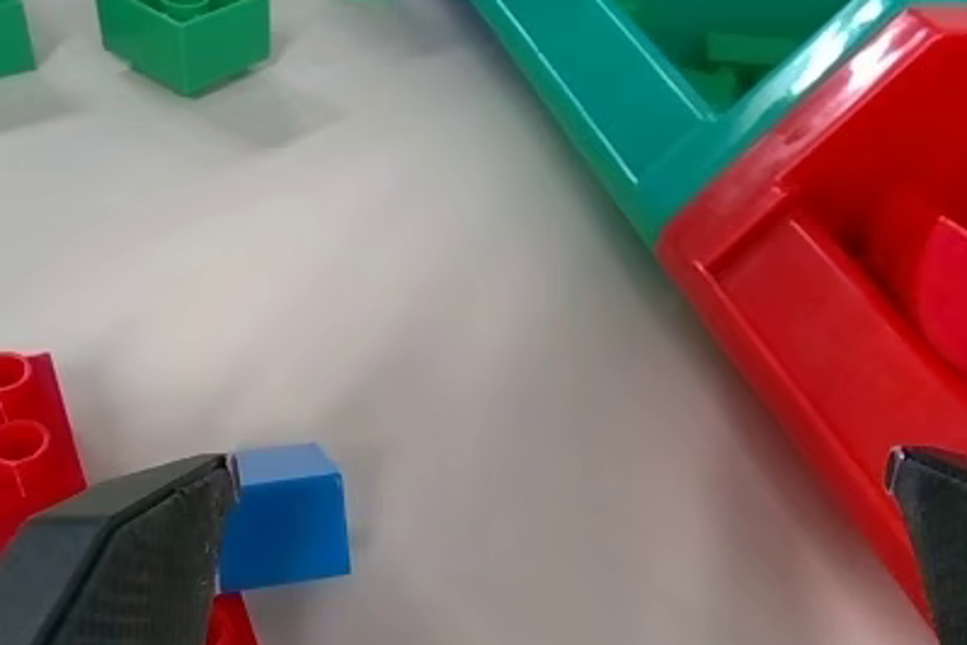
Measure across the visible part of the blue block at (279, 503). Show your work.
Real size ≈ 2.2 cm
Opposite edges: (275, 446), (286, 586)
Size in the image = √((286 − 275)² + (586 − 446)²) = 140 px
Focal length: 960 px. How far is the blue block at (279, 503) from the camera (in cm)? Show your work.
Distance from the camera = focal length × real size ÷ size in the image = 960 × 2.2 ÷ 140 = 15.1 cm
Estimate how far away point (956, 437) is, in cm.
16.6
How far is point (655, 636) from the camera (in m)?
0.17
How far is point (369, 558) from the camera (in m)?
0.17
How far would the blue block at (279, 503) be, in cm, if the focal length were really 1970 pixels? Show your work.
Distance from the camera = focal length × real size ÷ size in the image = 1970 × 2.2 ÷ 140 = 31.0 cm
